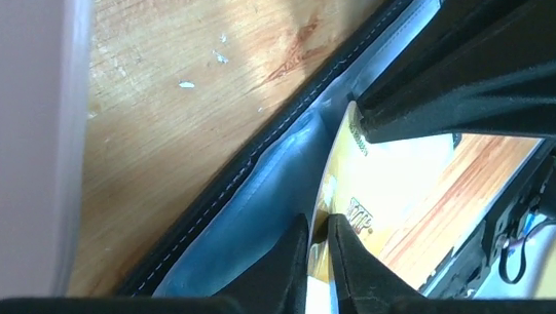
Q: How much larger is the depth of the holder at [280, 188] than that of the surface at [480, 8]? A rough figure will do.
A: 0.04 m
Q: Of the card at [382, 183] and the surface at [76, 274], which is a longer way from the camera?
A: the card at [382, 183]
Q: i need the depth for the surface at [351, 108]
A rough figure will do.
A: 0.14 m
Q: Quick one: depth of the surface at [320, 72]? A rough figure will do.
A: 0.14 m
